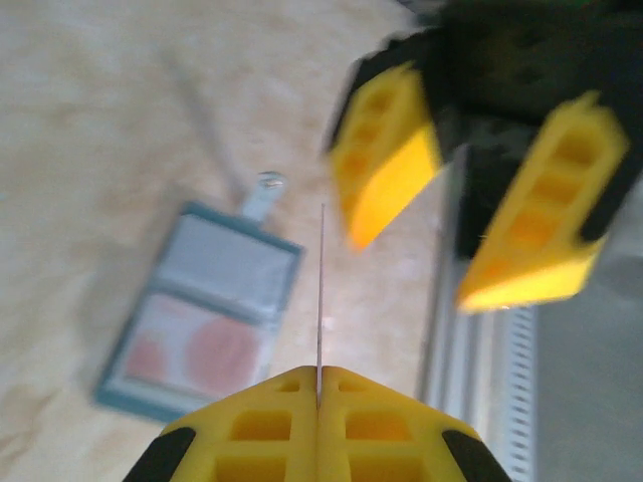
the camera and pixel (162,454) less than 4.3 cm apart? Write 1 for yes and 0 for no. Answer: 0
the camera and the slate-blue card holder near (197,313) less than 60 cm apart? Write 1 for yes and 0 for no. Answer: 1
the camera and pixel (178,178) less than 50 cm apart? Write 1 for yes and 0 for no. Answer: 1
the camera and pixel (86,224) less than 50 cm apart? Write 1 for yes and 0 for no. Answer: 1
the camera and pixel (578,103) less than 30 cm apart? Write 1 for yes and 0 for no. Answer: 1
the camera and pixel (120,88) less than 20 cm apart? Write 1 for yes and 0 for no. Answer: 0
